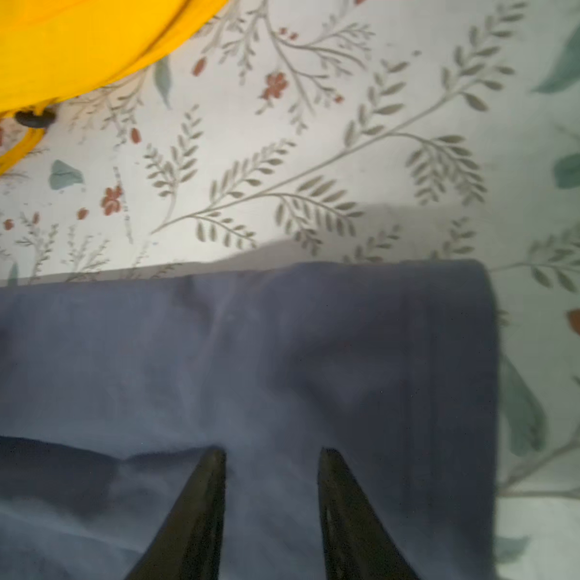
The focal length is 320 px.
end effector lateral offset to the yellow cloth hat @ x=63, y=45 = left by 12.4 centimetres
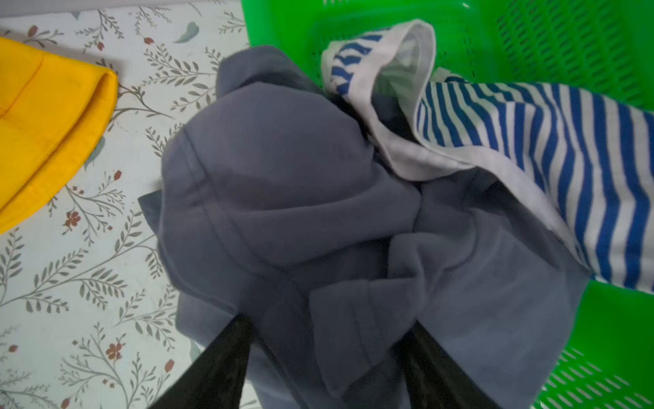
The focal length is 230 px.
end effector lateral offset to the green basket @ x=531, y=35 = right by 18.3 centimetres
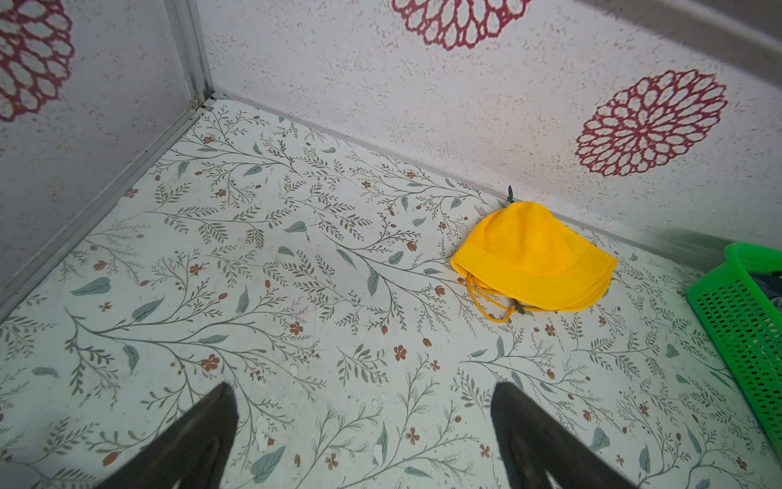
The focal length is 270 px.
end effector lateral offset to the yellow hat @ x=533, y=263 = right by 24.4 centimetres
